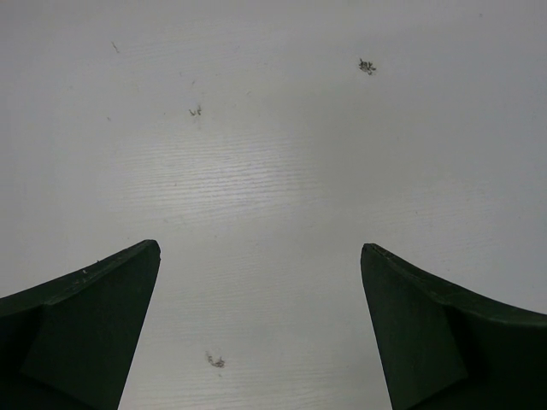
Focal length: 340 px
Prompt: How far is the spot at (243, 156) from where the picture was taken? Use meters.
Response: Its depth is about 0.368 meters.

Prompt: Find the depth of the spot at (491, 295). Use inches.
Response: Estimated at 13.0 inches.

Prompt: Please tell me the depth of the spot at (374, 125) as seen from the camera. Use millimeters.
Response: Somewhere near 361 millimeters.

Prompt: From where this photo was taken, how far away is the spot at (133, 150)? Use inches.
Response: 14.9 inches, roughly.

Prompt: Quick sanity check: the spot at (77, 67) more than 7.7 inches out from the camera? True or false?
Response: true

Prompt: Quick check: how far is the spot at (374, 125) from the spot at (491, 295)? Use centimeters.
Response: Around 21.0 centimeters.

